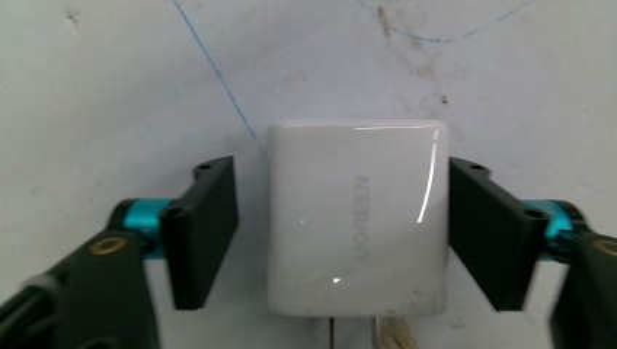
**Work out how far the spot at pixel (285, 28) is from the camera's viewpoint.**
Approximately 0.105 metres.

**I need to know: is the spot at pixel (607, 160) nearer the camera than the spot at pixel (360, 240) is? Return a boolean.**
False

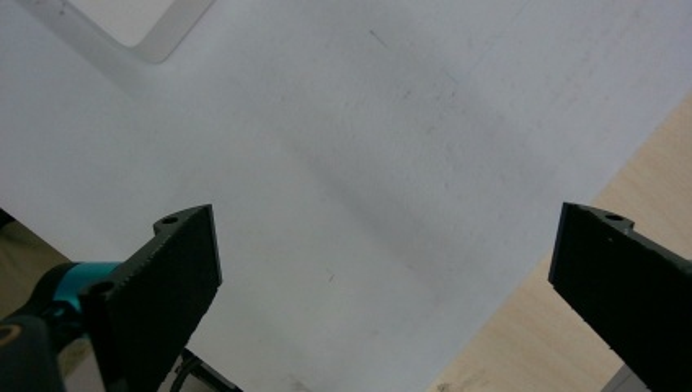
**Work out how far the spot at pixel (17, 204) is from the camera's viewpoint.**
Approximately 0.223 metres.

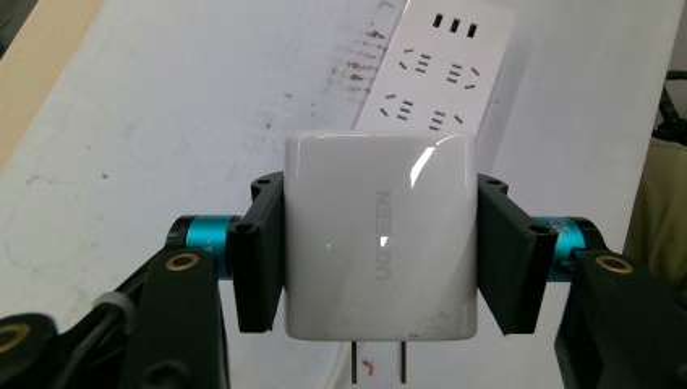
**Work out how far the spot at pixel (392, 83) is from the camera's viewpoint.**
Approximately 0.272 metres.

